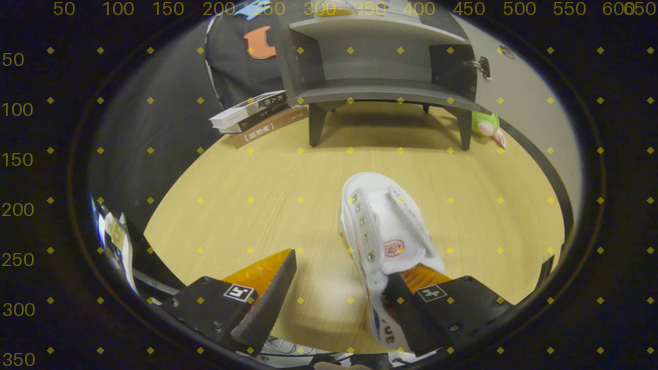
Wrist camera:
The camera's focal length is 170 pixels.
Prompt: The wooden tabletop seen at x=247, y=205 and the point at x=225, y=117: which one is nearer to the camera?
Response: The wooden tabletop seen at x=247, y=205.

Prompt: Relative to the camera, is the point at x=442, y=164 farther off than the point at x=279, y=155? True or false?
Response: False.

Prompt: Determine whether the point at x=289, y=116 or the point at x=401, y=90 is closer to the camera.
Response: The point at x=401, y=90.

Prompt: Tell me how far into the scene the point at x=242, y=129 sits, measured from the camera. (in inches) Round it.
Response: Roughly 8 inches.

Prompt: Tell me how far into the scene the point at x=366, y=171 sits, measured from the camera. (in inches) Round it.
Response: Roughly 5 inches.

